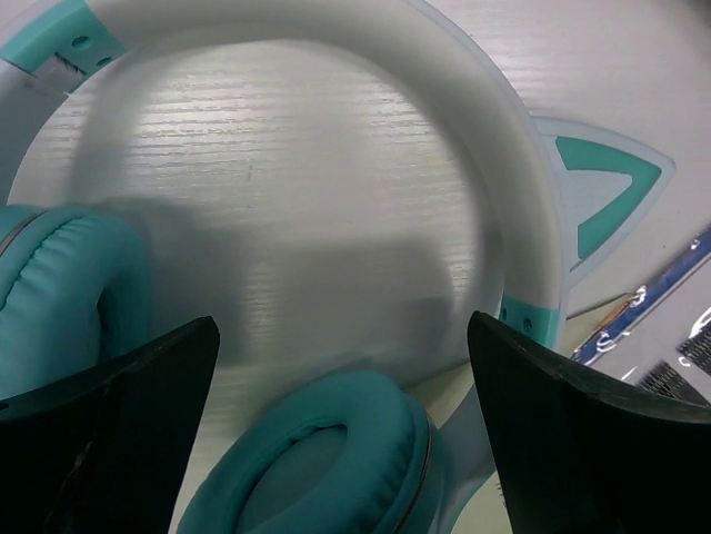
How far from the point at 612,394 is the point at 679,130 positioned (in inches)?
4.89

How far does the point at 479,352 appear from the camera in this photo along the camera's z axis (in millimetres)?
139

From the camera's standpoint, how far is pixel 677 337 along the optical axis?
0.175 meters

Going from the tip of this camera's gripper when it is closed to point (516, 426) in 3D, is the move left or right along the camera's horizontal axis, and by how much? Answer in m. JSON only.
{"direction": "right", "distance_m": 0.044}

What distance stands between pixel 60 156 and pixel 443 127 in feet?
0.423

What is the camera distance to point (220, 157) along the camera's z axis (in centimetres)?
14.9

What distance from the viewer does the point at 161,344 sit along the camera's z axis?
0.117 meters

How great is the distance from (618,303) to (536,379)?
0.323 feet

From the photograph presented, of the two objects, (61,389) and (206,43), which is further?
(206,43)

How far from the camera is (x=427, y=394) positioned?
17.6 cm

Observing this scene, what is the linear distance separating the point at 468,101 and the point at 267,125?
6.6cm

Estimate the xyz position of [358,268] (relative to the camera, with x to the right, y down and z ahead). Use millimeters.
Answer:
(0, -1, 162)

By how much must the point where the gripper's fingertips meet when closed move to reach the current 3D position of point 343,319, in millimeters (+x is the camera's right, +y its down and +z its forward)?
(0, 0, 17)

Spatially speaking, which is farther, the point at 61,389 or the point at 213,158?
the point at 213,158

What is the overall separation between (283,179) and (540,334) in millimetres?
103

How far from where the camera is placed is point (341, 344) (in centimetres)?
16.9

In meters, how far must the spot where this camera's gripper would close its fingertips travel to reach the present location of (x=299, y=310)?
0.023

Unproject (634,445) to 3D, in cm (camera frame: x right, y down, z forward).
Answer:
(3.9, 2.5, 6.1)

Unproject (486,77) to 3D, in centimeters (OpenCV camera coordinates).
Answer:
(3.8, -5.7, 12.9)

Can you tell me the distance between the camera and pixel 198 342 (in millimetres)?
134

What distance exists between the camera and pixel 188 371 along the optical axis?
125 millimetres

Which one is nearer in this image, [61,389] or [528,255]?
[61,389]

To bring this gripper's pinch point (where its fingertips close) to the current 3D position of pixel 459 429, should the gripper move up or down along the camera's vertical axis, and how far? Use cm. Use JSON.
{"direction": "down", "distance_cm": 3.8}

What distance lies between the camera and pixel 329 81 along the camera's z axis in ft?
0.475

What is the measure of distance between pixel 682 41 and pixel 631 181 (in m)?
0.048
